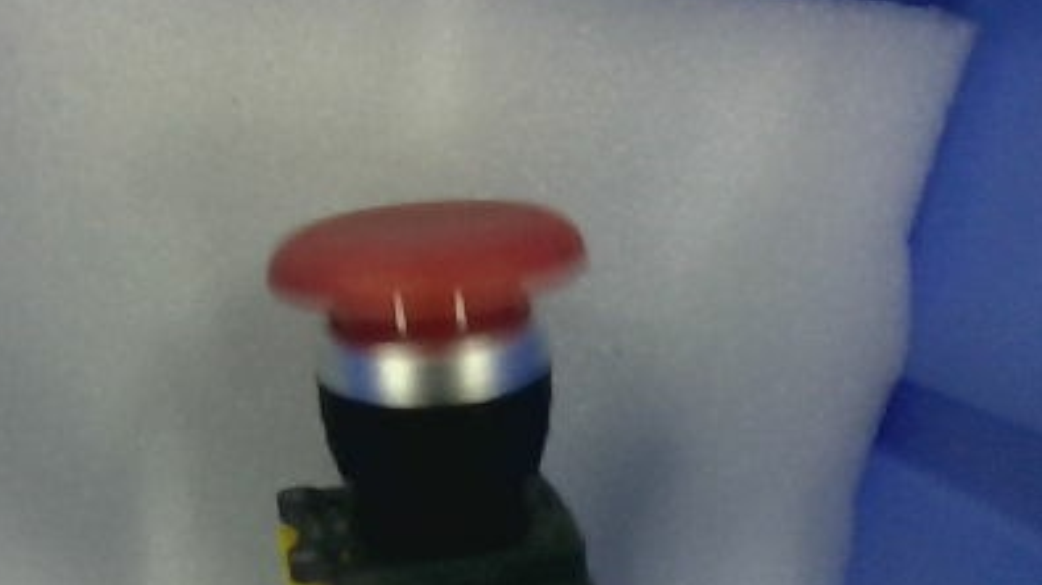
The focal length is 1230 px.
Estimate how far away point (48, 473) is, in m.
0.183
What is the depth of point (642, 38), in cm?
17.9
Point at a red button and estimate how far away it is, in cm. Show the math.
Position in the image: (447, 267)
Edge pixels: (270, 284), (583, 260)
Apparent size = √((583 - 270)² + (284 - 260)²) = 314 px
Actual size ≈ 4.3 cm
Distance = focal length × actual size / apparent size = 1230 × 4.3 / 314 = 16.8 cm
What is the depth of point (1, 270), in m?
0.177
